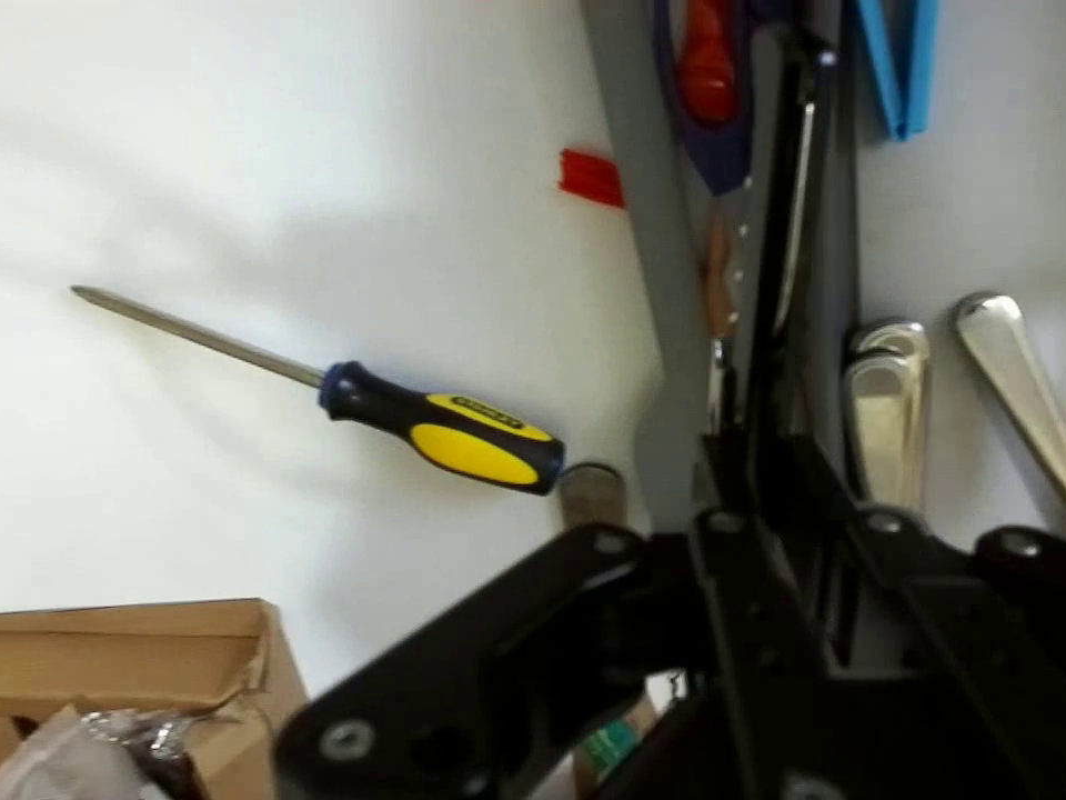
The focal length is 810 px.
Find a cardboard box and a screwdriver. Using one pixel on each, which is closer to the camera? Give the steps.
Cardboard box: at (187, 657), depth ~ 36.6 cm
Screwdriver: at (469, 437), depth ~ 30.6 cm
Comparison: 30.6 < 36.6
Closer to the camera: screwdriver
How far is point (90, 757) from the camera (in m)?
0.351
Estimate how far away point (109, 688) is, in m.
0.353
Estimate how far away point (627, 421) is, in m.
0.319
